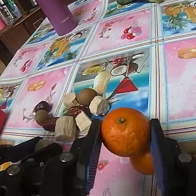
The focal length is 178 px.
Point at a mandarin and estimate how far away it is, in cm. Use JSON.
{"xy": [125, 131], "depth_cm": 10.1}
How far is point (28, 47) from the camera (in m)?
0.489
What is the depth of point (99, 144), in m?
0.103
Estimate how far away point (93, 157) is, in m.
0.085
